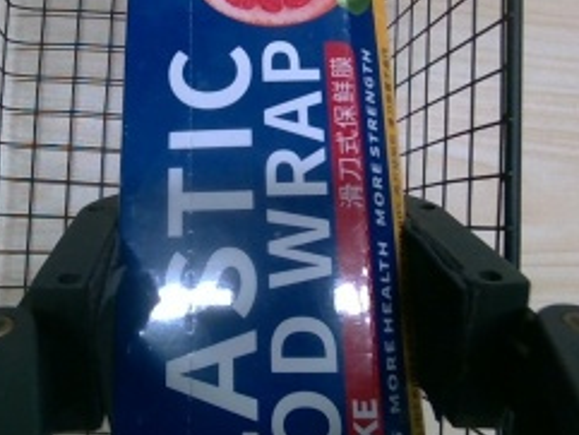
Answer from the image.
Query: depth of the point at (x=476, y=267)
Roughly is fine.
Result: It's 8cm away.
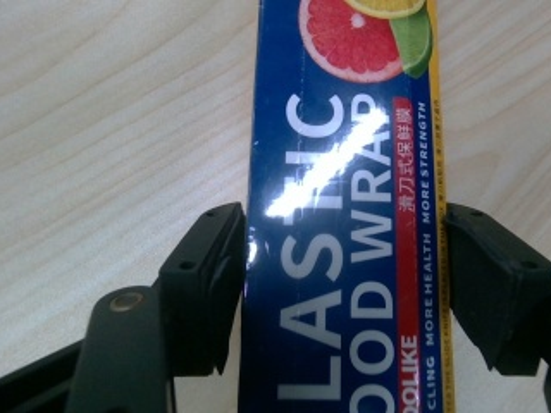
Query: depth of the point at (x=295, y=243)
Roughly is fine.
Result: It's 9cm away.
